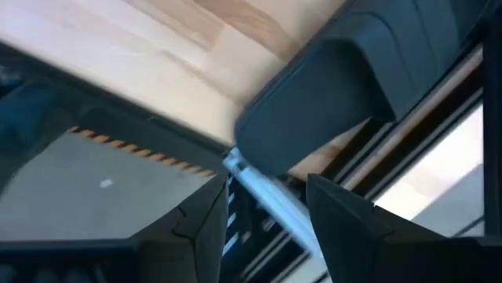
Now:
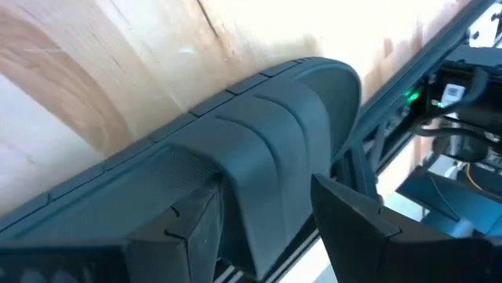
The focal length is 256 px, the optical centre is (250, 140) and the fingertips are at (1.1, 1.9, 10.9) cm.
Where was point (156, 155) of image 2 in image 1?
[314, 52]
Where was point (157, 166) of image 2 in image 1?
[317, 59]
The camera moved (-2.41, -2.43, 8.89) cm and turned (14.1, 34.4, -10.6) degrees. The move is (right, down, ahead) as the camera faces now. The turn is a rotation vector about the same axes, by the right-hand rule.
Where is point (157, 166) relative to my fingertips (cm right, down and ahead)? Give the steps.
Match in image 1: (317, 59)
Lens distortion: small
Without the rotation = (317, 59) rotated by (-14.1, -34.4, 10.6) degrees = (167, 124)
Parallax in y = 124 − 166 = -42 px
Pixels from centre = 124 − 140 = -16 px
Depth = (focal length × move down − pixels from centre × move ahead) / parallax = (256 × (-2.43) − (-16) × 8.89) / (-42) = (-622.08 − (-142.24)) / (-42) = -479.84 / (-42) = 11.4 cm
Right of the camera = (x − centre x) × depth / focal length = (157 − 250) × 11.4 / 256 = -4.1 cm
Down from the camera = (y − centre y) × depth / focal length = (166 − 140) × 11.4 / 256 = 1.2 cm
From the fingertips = (right, down, depth) − fingertips = (-4.1, 1.2, 11.4) − (1.1, 1.9, 10.9) = (-5.2, -0.7, 0.5) cm
Is that point where the fingertips would close? no
